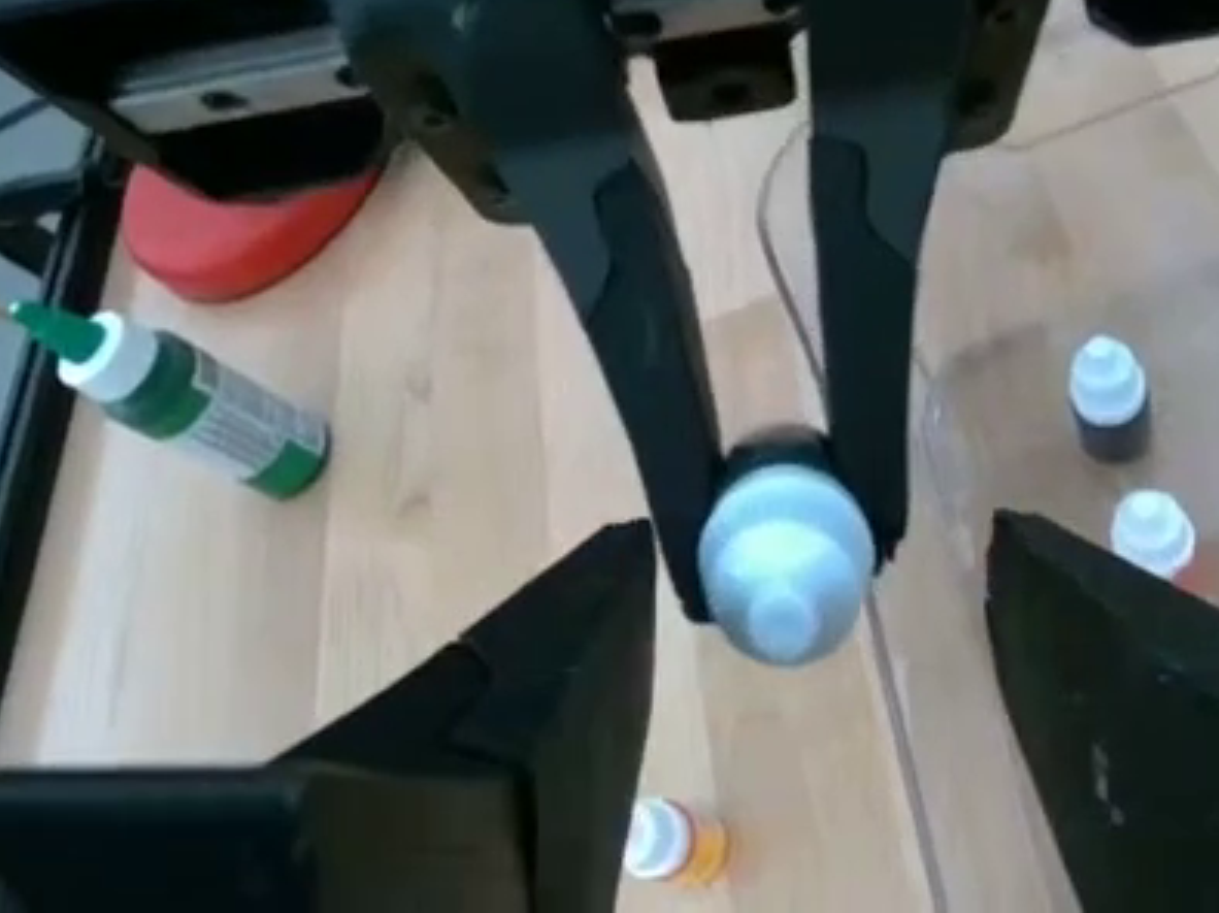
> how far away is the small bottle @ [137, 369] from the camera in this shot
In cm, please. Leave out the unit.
32
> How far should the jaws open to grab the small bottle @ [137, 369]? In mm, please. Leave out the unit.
33
